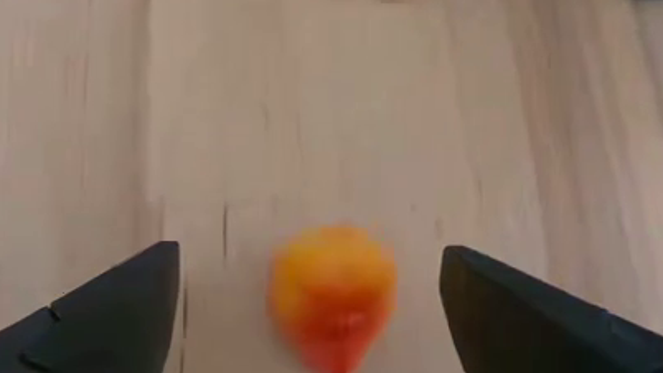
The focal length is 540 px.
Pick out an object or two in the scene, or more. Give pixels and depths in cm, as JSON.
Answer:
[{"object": "orange-red fruit", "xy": [332, 294], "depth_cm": 11.6}]

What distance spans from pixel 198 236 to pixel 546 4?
0.138m

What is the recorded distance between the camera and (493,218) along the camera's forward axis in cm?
15.7

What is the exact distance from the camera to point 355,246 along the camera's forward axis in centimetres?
12.1

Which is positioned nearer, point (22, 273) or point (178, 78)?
point (22, 273)

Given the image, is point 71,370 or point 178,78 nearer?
point 71,370

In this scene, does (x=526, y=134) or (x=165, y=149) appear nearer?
(x=165, y=149)

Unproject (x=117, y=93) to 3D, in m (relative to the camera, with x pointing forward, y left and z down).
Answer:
(0.140, 0.058, -0.026)

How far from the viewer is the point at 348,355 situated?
0.122 meters

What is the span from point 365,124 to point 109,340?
0.102 metres

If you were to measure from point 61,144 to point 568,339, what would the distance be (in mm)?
121

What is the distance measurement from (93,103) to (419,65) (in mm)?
96

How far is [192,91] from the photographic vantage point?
5.72 inches

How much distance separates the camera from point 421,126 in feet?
0.524

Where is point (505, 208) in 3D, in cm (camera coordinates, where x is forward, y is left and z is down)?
(15.9, -4.9, 0.6)

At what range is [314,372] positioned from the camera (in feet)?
0.436

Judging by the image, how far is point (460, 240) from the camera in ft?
0.501

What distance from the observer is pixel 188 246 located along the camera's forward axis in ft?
0.439
